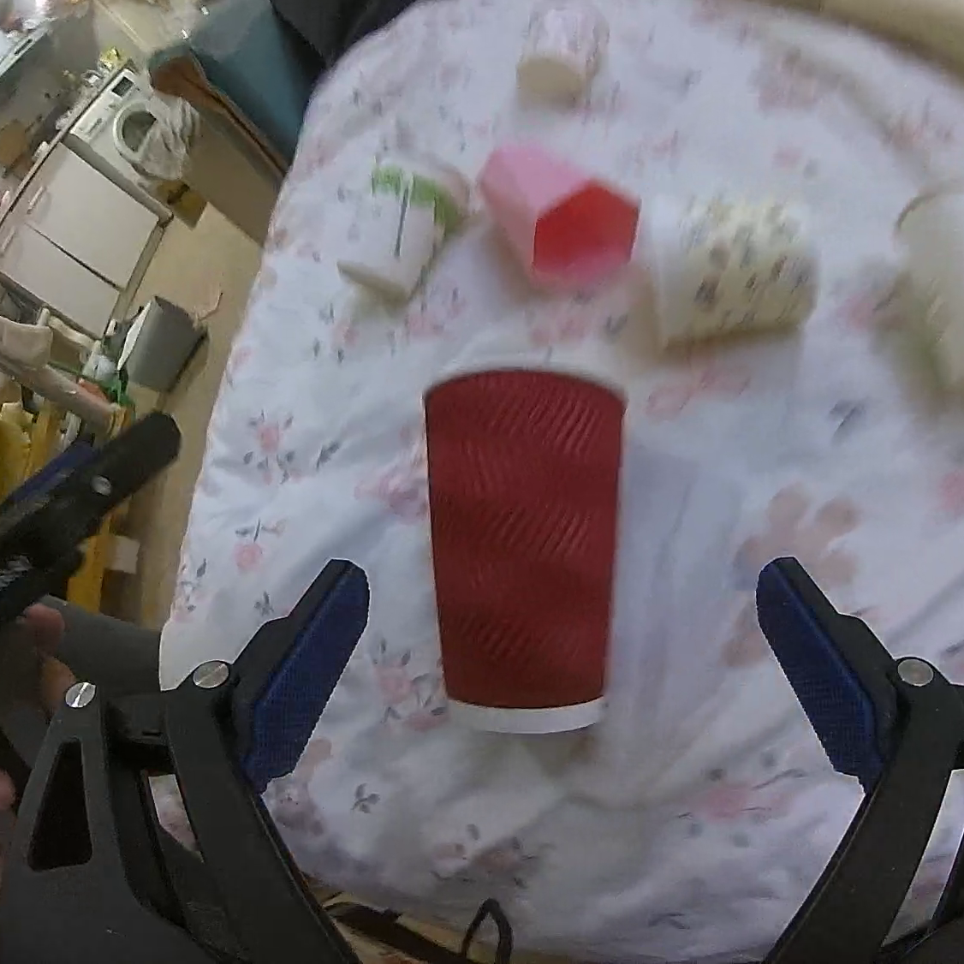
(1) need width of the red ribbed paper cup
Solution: 68 mm
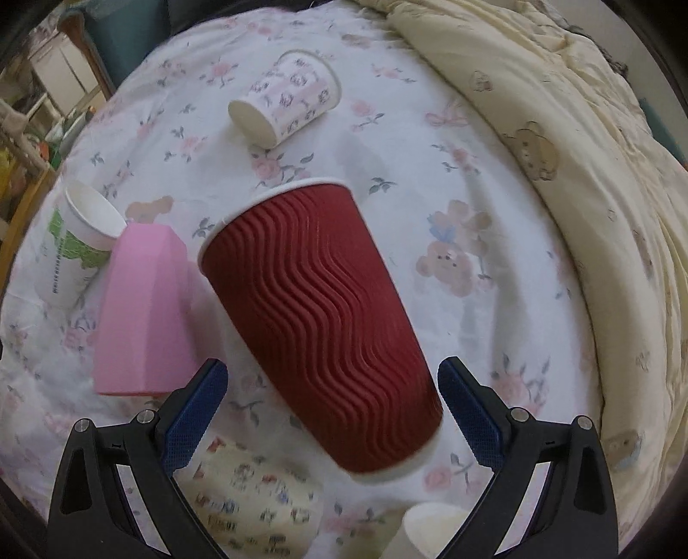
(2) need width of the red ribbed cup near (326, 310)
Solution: 65 mm
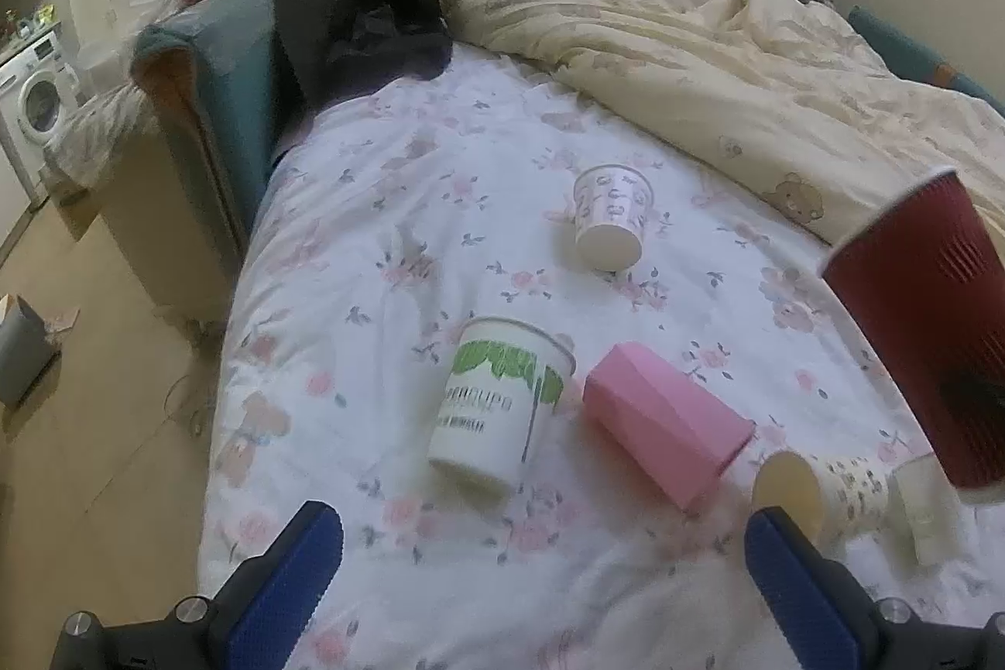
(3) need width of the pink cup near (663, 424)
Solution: 58 mm
